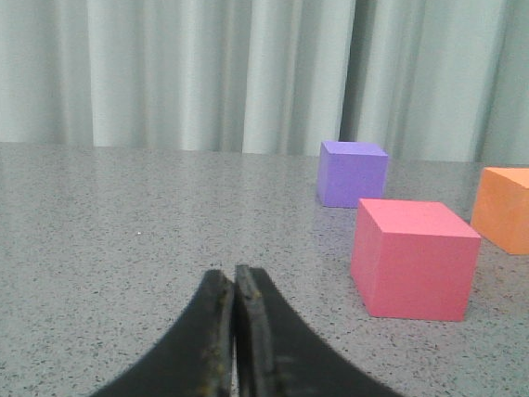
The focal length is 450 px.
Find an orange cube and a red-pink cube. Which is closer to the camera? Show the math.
Orange cube: at (503, 210), depth: about 40.7 cm
Red-pink cube: at (413, 259), depth: about 28.3 cm
Depths: 28.3 < 40.7
Closer to the camera: red-pink cube
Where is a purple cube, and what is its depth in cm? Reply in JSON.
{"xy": [353, 174], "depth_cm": 47.7}
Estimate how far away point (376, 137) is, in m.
0.702
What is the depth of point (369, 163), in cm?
47.3
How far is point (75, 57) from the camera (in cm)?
70.1
